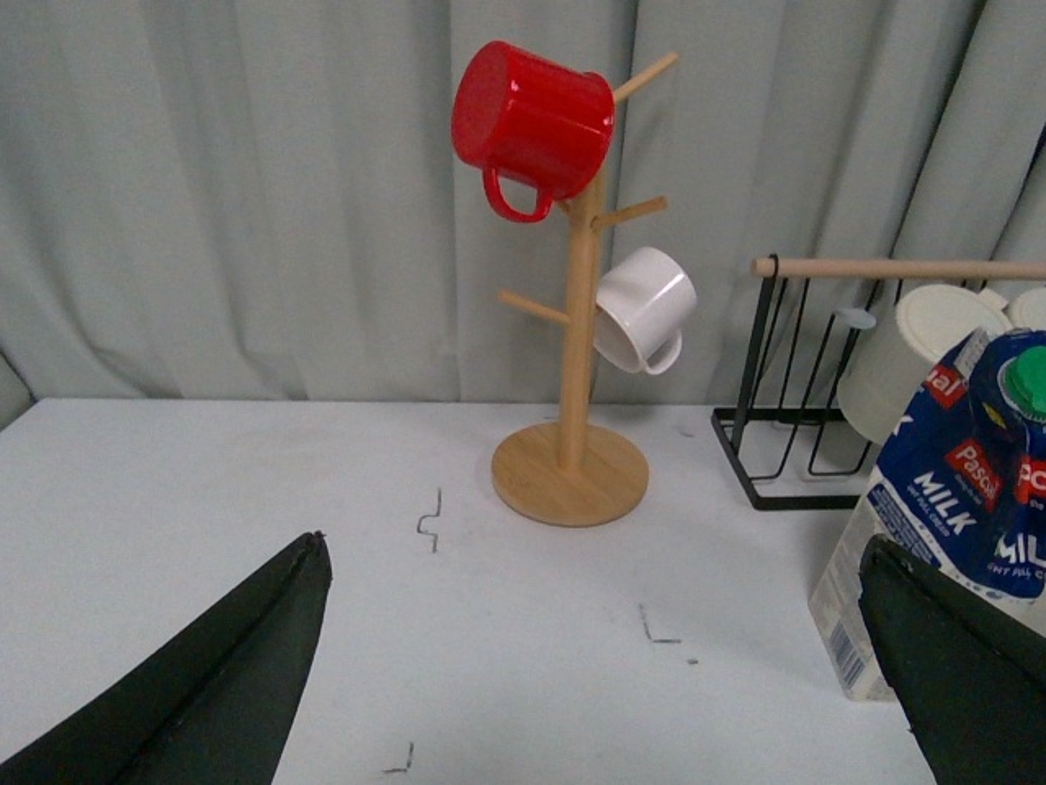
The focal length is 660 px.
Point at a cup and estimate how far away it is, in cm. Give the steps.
Position in the image: (531, 121)
Endpoints: (499, 215), (552, 63)
Apparent span = sqrt((552 - 499)**2 + (215 - 63)**2) = 161 px
Physical span ~ 8.4 cm
Distance from the camera = focal length * physical span / apparent span = 660 * 8.4 / 161 = 34.4 cm
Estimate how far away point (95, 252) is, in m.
0.525
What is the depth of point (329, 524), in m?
0.479
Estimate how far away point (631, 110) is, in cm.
45.0
